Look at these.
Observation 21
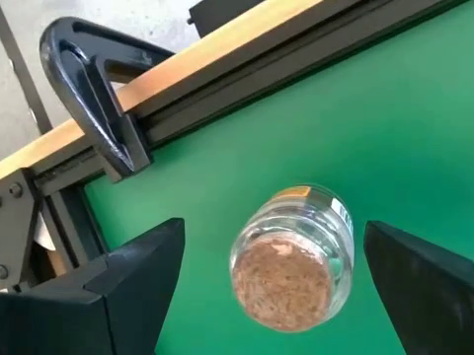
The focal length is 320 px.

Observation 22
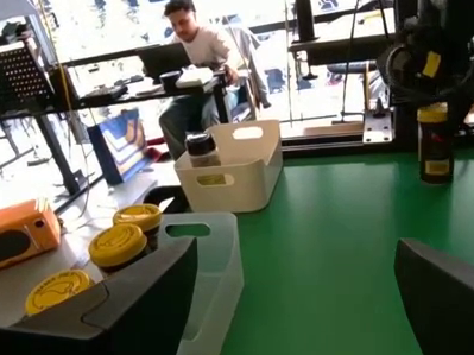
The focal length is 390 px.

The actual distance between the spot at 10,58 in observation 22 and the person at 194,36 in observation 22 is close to 1.016 meters.
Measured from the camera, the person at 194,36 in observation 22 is 2.241 meters away.
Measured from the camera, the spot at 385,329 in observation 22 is 0.334 meters away.
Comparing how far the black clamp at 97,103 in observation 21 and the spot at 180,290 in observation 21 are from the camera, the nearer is the black clamp at 97,103 in observation 21.
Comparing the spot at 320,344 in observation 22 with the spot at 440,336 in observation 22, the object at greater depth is the spot at 320,344 in observation 22.
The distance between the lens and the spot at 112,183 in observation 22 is 3.063 meters.
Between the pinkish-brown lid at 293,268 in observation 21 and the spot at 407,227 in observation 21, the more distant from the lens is the spot at 407,227 in observation 21.
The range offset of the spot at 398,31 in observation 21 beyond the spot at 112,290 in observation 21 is 0.057 meters.
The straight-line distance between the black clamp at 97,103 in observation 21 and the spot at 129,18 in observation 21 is 1.107 meters.
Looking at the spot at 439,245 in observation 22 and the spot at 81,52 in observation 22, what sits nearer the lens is the spot at 439,245 in observation 22.
